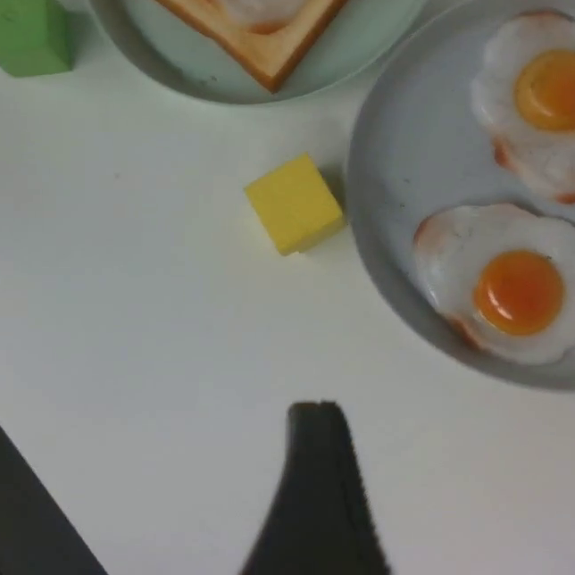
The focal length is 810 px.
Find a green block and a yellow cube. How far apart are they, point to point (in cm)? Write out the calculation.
Green block: pixel (25, 15), depth ≈ 41.8 cm
Yellow cube: pixel (295, 205), depth ≈ 37.7 cm
Difference in the image plane ≈ 16.8 cm
Depth difference = 41.8 - 37.7 = 4.1 cm
Distance = √(difference in the image plane² + depth difference²) = √(16.8² + 4.1²) = 17.3 cm
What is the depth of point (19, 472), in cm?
72.3
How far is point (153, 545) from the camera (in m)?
0.41
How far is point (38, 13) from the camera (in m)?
0.42
